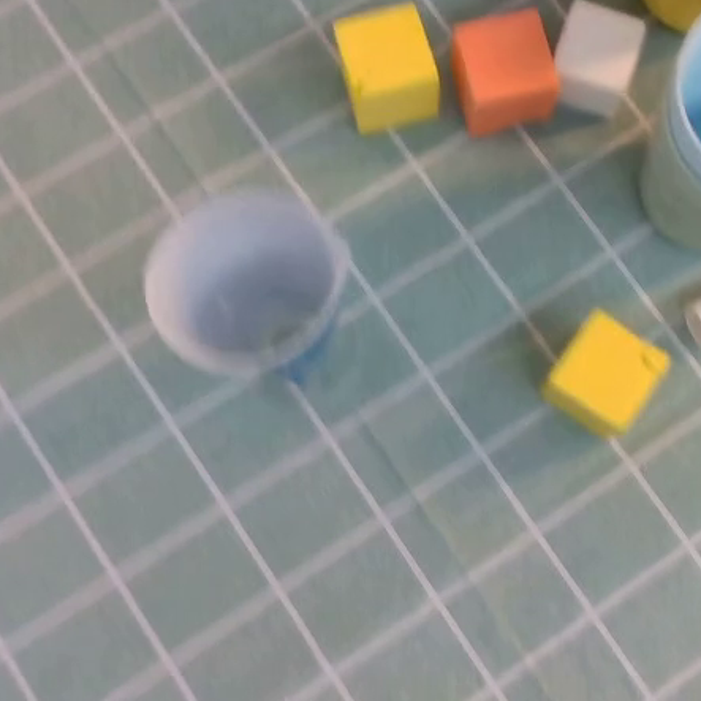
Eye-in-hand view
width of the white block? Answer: 3.3 centimeters
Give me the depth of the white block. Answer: 40.2 centimeters
